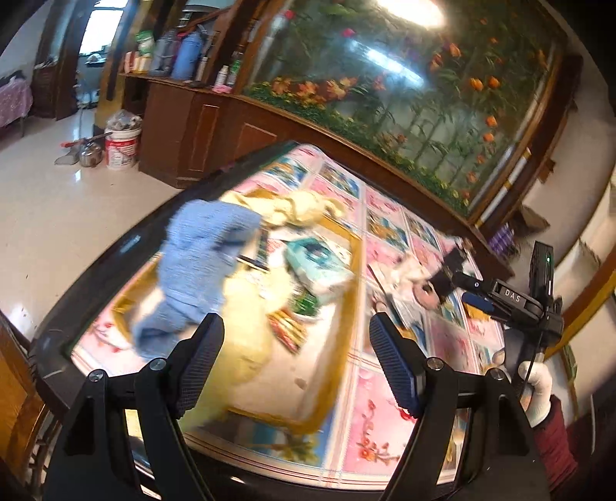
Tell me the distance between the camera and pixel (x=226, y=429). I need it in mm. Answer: Approx. 148 mm
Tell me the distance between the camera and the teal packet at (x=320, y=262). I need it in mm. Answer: Approx. 263 mm
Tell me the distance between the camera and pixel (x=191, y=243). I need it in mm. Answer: Approx. 183 mm
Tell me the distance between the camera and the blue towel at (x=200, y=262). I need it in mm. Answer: Approx. 182 mm
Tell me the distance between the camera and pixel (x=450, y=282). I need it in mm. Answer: Approx. 378 mm
